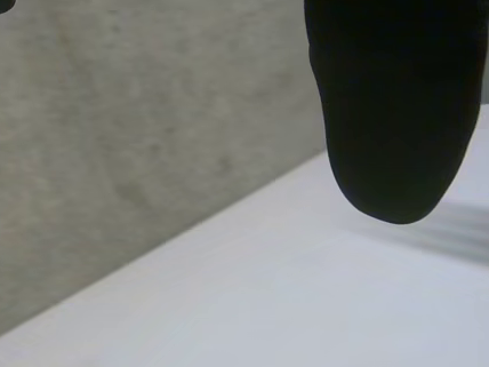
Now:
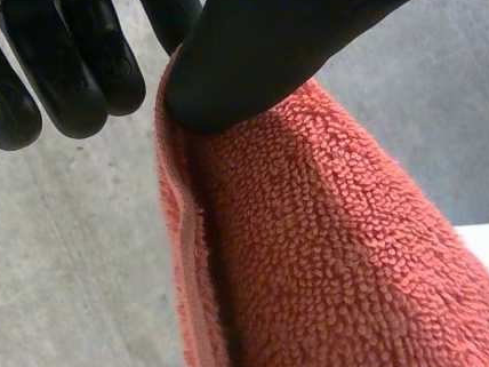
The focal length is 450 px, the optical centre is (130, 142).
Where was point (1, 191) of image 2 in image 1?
out of view
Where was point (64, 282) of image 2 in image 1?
[58, 125]
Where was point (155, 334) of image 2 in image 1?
[144, 180]
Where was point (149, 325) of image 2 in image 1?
[138, 171]
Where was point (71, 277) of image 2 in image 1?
[65, 120]
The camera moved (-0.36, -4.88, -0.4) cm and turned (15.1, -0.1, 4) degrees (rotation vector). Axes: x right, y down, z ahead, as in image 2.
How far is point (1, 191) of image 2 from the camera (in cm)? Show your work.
Same point in image 1: out of view, so can't triangulate
Depth ≈ 66.1 cm
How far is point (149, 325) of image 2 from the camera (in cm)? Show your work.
Same point in image 1: (138, 171)
Lens distortion: small
With the camera's turn undone = (138, 171) rotated by (-15.1, 0.1, -4) degrees = (146, 294)
Parallax in y = 294 - 325 = -31 px
Pixels from centre = 294 - 142 = 152 px
Depth = (focal length · move down - pixels from centre · move ahead) / parallax = (450 · (-4.88) - 152 · (-0.4)) / (-31) = (-2196 - (-60.8)) / (-31) = -2135.2 / (-31) = 68.9 cm
